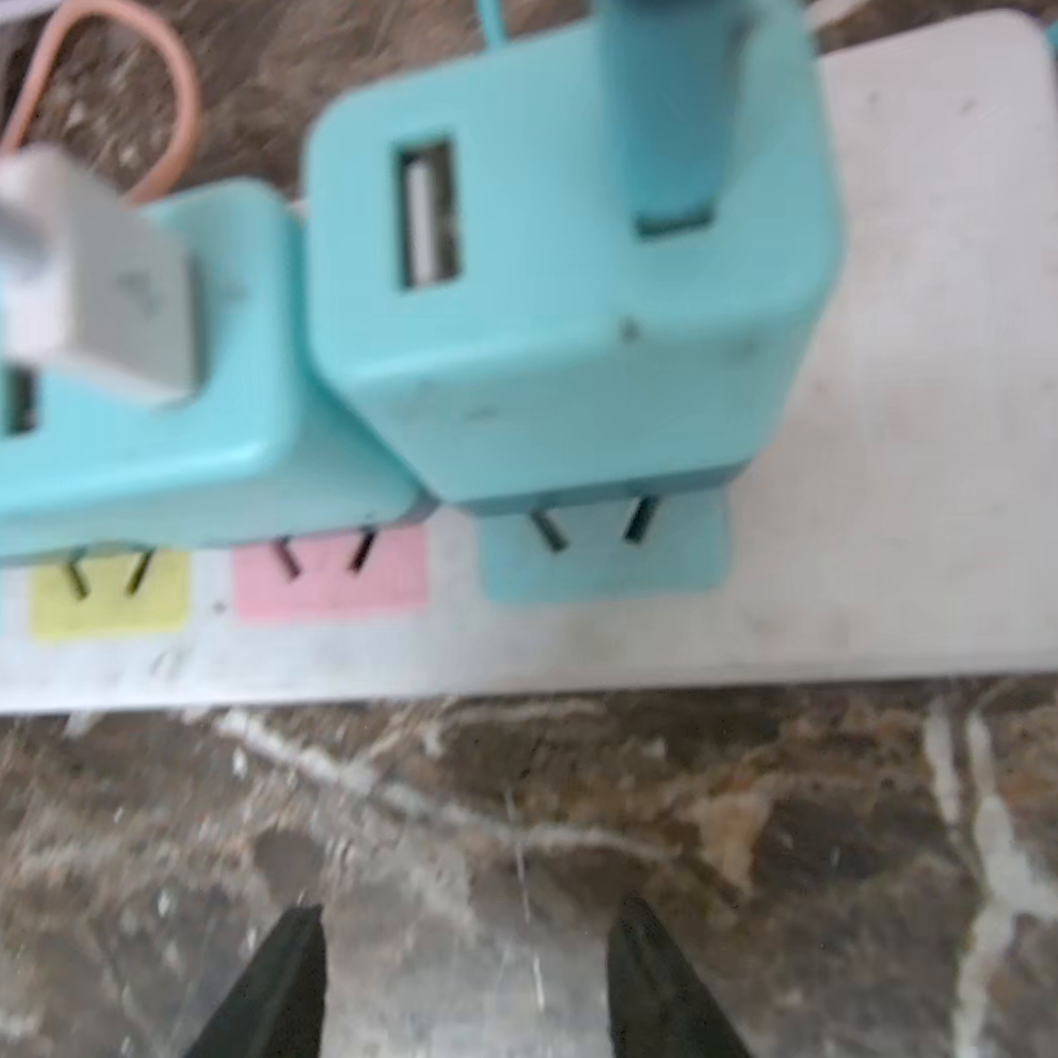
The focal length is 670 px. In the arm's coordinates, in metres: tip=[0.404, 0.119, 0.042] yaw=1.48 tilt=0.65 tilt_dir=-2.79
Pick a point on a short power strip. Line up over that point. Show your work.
Short power strip: pixel (928, 508)
Where the gripper would land: (509, 867)
Gap right in the picture ≈ 0.063 m
Gap up in the picture ≈ 0.054 m
Picture right, in the arm's axes = (cos(yaw), sin(yaw)) = (cos(1.48), sin(1.48)) = (0.091, 0.996)
Picture up, in the arm's axes = (-sin(yaw), cos(yaw)) = (-0.996, 0.091)
Move = gap right × picture right + gap up × picture up = 0.063 × (0.091, 0.996) + 0.054 × (-0.996, 0.091) = (-0.048, 0.068) m
New position = tip + move = (0.404, 0.119) + (-0.048, 0.068) = (0.356, 0.187) m
Length of the move = √((-0.048)² + 0.068²) = 0.083 m
Lined up before the move (within 0.02 m)? 0.083 ≥ 0.02, so no
